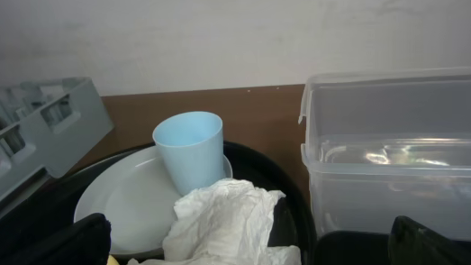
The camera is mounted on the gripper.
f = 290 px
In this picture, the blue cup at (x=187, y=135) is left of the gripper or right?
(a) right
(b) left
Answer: b
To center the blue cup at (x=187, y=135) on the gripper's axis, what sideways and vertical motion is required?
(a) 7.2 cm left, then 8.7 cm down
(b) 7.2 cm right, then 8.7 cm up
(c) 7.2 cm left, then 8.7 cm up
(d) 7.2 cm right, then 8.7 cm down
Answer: a
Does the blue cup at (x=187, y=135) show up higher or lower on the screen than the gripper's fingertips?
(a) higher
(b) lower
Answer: a
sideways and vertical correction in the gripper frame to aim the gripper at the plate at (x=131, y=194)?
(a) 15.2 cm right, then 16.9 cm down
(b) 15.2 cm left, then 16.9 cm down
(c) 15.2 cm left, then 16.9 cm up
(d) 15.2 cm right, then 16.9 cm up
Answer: b
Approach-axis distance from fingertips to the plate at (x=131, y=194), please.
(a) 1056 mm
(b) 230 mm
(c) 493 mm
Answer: b
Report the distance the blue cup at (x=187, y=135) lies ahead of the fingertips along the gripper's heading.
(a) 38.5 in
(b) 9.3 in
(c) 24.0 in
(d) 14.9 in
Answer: b
